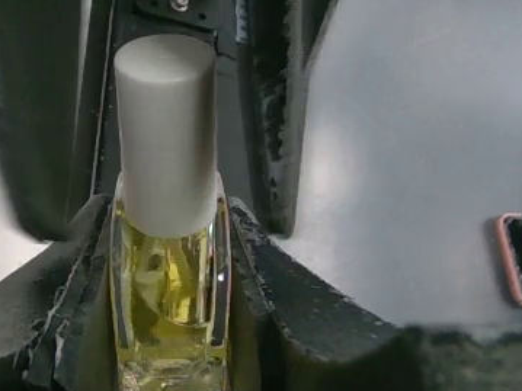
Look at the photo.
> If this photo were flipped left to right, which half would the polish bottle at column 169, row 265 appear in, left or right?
Right
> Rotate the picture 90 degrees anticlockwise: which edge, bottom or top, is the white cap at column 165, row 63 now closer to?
Bottom
